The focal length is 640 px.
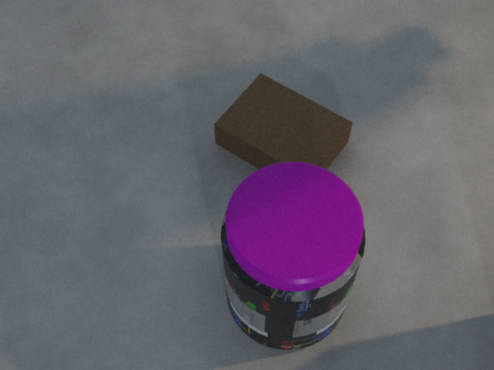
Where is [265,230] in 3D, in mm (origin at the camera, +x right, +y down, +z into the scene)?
(11, 26, 376)

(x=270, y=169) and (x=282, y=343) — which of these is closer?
(x=270, y=169)

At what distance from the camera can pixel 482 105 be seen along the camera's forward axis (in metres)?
0.574

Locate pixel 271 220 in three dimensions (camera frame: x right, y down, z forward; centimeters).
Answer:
(1.4, 2.1, 37.9)

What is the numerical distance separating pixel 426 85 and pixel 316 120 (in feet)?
0.415

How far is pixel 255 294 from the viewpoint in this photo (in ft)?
1.253

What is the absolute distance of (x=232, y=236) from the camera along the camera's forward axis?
374 mm

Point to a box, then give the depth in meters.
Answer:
(281,127), 0.527 meters

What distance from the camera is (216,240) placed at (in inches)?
19.98

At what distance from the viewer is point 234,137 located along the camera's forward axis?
526mm

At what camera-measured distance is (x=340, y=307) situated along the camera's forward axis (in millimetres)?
423

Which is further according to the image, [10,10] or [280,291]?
[10,10]

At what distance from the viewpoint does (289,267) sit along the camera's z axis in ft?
1.191

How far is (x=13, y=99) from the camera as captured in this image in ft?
1.911

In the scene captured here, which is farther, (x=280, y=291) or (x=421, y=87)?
(x=421, y=87)

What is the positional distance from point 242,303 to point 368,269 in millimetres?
126

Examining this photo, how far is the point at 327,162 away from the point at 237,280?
0.573 ft

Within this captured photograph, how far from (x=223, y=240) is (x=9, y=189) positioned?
233mm
